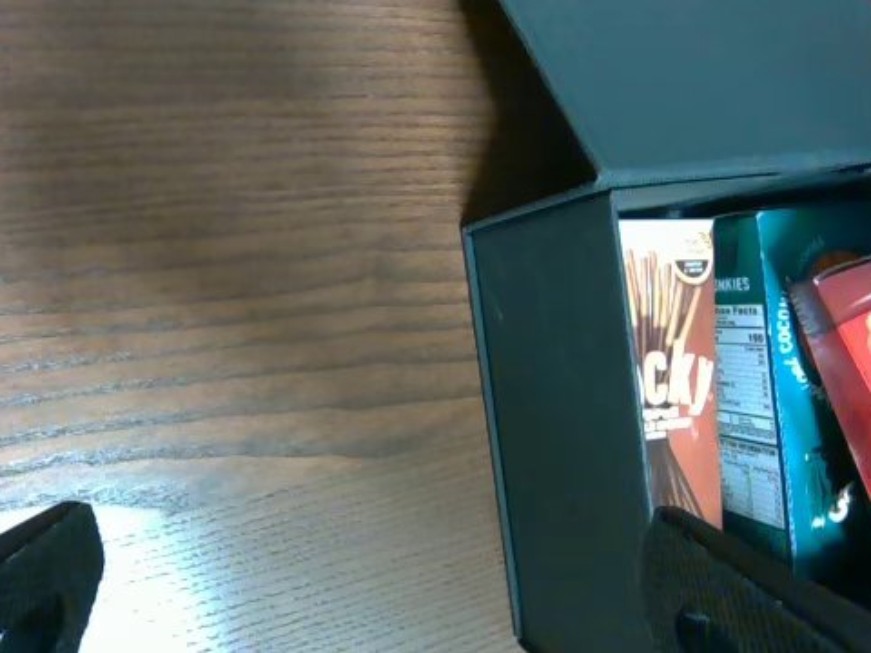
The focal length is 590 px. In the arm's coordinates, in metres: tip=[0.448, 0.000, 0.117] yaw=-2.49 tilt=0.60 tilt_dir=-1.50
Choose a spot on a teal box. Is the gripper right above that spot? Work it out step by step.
Teal box: at (799, 508)
Spot straight below the gripper: (240, 430)
Offset right in the image ≈ 0.220 m
Offset up in the image ≈ -0.035 m
Image right, in the arm's axes = (cos(yaw), sin(yaw)) = (cos(-2.49), sin(-2.49)) = (-0.795, -0.606)
Image up, in the arm's axes = (-sin(yaw), cos(yaw)) = (0.606, -0.795)
Move = offset right × image right + offset up × image up = 0.220 × (-0.795, -0.606) + (-0.035) × (0.606, -0.795) = (-0.196, -0.105) m
Goal = tip + move = (0.448, 0.000) + (-0.196, -0.105) = (0.252, -0.105) m
Length of the move = √((-0.196)² + (-0.105)²) = 0.222 m
Lined up (within 0.02 m)? 0.222 ≥ 0.02, so no
